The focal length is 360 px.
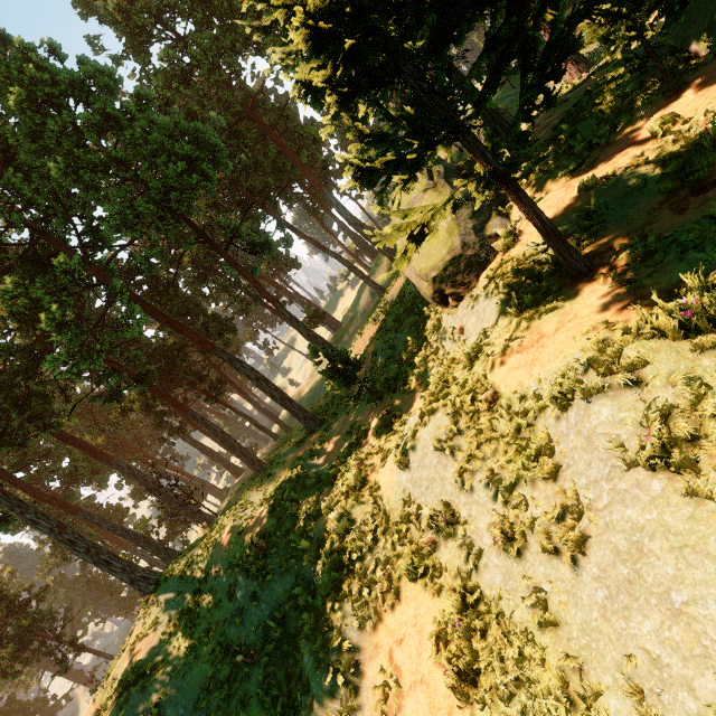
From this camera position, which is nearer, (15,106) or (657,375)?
(657,375)

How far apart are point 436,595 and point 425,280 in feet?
27.5

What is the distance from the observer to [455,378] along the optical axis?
331 inches

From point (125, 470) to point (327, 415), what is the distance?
22498 millimetres

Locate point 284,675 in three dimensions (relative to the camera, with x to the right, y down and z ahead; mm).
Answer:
(-2061, 8922, 10070)

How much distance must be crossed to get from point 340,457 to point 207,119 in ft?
112

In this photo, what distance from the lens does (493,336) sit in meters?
7.88

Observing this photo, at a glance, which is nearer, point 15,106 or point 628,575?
point 628,575

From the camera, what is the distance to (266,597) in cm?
1194

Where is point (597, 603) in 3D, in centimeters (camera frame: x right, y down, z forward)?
(276, 283, 412)

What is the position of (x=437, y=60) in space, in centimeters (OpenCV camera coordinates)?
(133, -495, 597)

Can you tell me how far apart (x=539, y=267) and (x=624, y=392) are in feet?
15.9

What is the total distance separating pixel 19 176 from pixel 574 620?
74.7ft

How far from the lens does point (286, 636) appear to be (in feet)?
35.0

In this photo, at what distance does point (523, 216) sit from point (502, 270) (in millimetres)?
2218

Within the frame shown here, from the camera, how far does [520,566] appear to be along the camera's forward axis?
210 inches

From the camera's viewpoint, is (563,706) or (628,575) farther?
(563,706)

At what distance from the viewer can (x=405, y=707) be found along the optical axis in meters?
6.30

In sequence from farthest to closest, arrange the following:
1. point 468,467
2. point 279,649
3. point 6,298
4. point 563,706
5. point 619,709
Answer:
point 6,298 → point 279,649 → point 468,467 → point 563,706 → point 619,709

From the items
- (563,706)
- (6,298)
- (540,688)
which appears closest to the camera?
(563,706)

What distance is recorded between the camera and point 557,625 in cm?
459

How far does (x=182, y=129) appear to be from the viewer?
17.3 meters

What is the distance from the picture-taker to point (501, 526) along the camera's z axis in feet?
18.8
